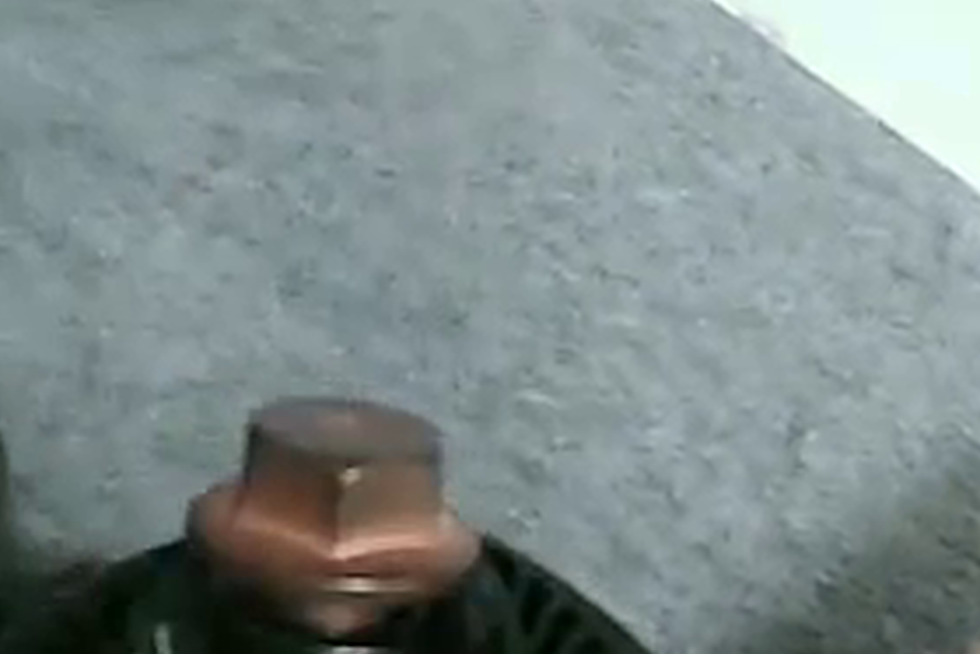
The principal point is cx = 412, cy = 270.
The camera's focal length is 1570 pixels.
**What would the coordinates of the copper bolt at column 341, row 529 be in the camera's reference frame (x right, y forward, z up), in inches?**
(-0.2, 4.4, -0.7)

